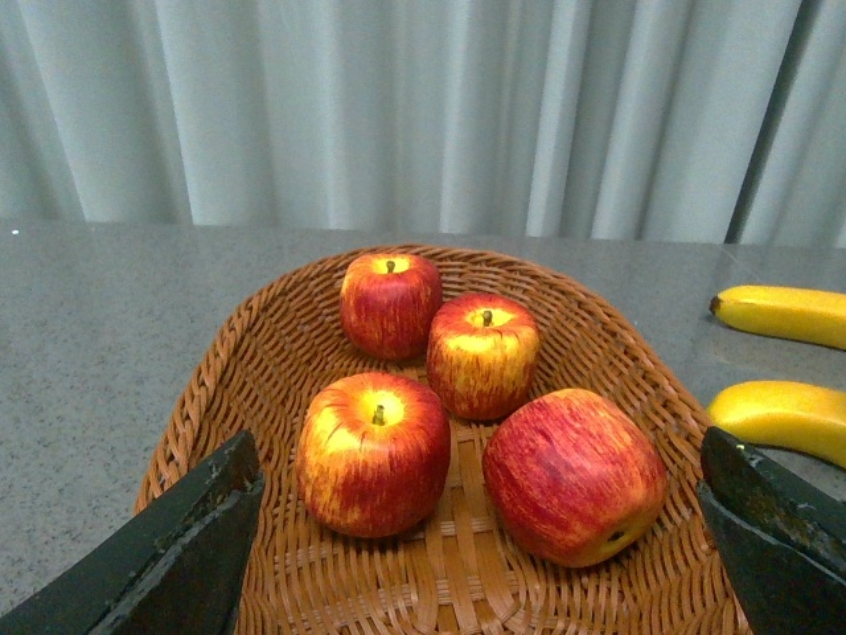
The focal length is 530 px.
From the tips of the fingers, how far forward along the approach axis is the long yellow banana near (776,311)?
0.296 metres in the pointing direction.
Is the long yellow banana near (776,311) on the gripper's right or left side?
right
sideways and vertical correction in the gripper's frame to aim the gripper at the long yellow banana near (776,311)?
It's 0.279 metres to the right and 0.134 metres down.
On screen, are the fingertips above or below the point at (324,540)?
The fingertips appear above the point at (324,540) in the image.
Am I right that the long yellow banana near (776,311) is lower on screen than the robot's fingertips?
No.
